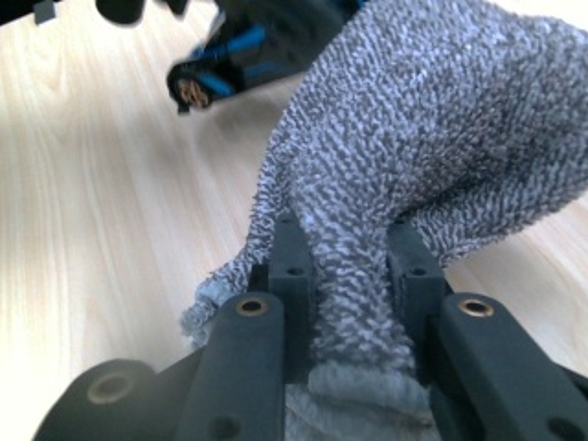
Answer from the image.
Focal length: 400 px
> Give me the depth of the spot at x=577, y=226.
16.7 cm
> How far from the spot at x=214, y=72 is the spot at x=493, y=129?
13.5 cm
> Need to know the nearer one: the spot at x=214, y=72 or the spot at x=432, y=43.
The spot at x=432, y=43
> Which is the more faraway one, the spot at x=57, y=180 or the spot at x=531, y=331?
The spot at x=57, y=180
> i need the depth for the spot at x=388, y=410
7.3 cm
